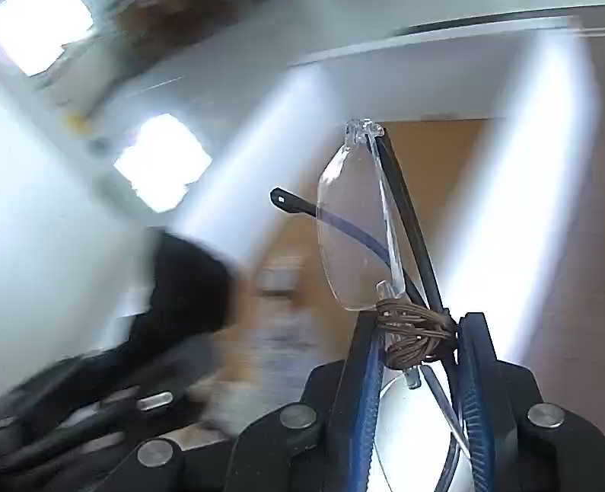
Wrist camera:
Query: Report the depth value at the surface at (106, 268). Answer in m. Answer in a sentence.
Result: It's about 2.12 m away.
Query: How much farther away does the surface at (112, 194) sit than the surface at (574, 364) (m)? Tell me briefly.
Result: Around 2.62 m deeper.
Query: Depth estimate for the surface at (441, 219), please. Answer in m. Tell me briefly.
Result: About 0.39 m.
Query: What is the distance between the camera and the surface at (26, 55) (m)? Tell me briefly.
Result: Looks like 3.91 m.
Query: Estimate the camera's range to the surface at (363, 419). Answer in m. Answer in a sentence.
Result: It's about 0.08 m away.
